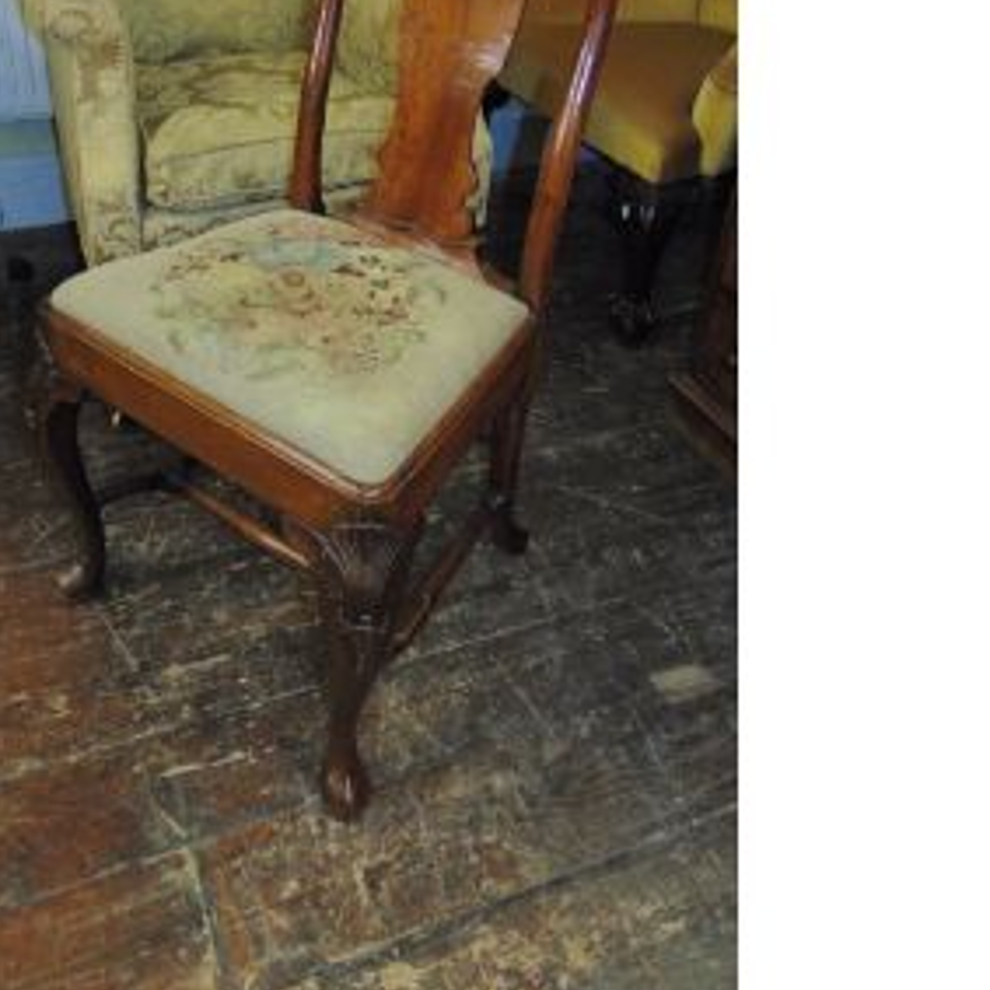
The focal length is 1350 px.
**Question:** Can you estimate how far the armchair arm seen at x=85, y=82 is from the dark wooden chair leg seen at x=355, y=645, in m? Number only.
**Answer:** 0.8

